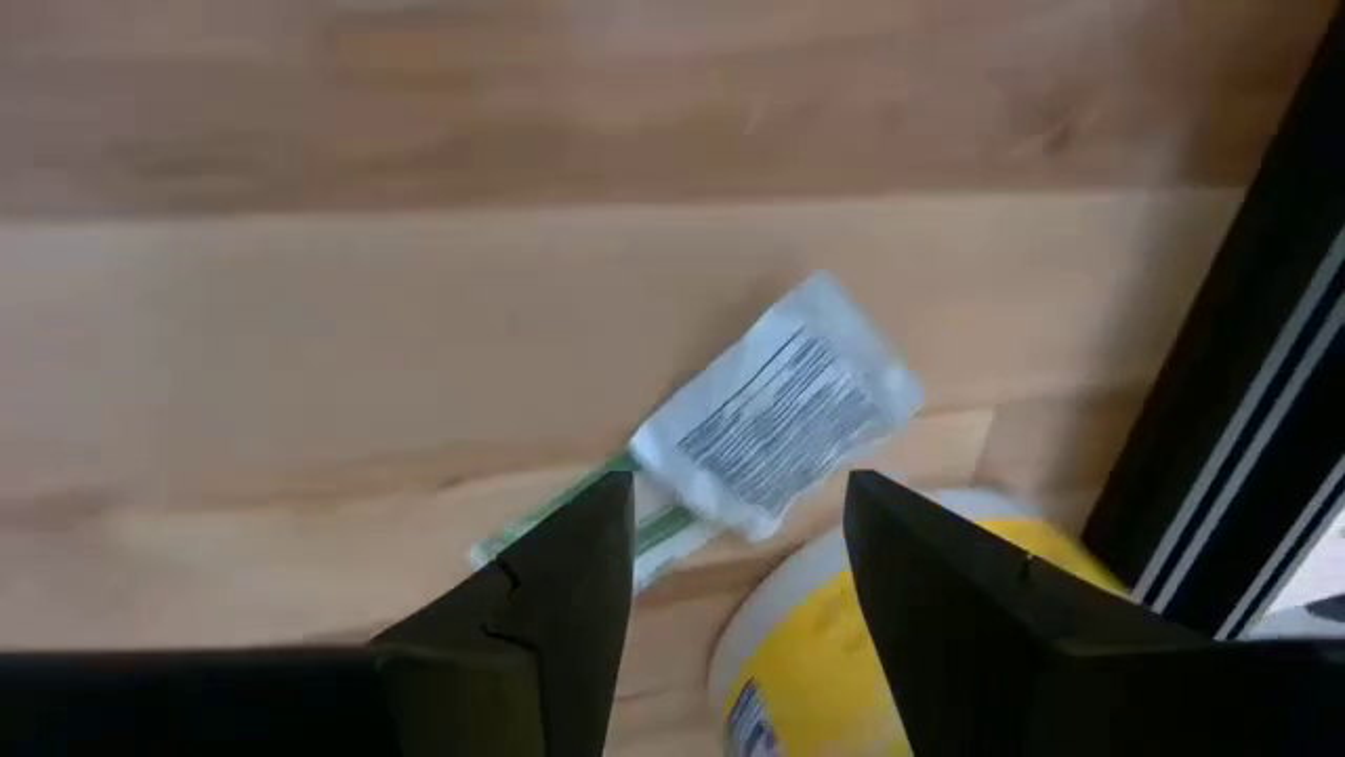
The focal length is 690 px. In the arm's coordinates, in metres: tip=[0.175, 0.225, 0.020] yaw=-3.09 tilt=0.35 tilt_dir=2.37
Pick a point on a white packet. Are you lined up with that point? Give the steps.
White packet: pixel (776, 427)
Spot straight below the gripper: (694, 380)
Gap right in the picture ≈ 0.018 m
Gap up in the picture ≈ -0.015 m
Picture right, in the arm's axes = (cos(yaw), sin(yaw)) = (cos(-3.09), sin(-3.09)) = (-0.999, -0.052)
Picture up, in the arm's axes = (-sin(yaw), cos(yaw)) = (0.052, -0.999)
Move = gap right * picture right + gap up * picture up = 0.018 * (-0.999, -0.052) + (-0.015) * (0.052, -0.999) = (-0.019, 0.014) m
New position = tip + move = (0.175, 0.225) + (-0.019, 0.014) = (0.156, 0.239) m
Length of the move = sqrt((-0.019)^2 + 0.014^2) = 0.024 m
Lined up (within 0.02 m)? 0.024 >= 0.02, so no
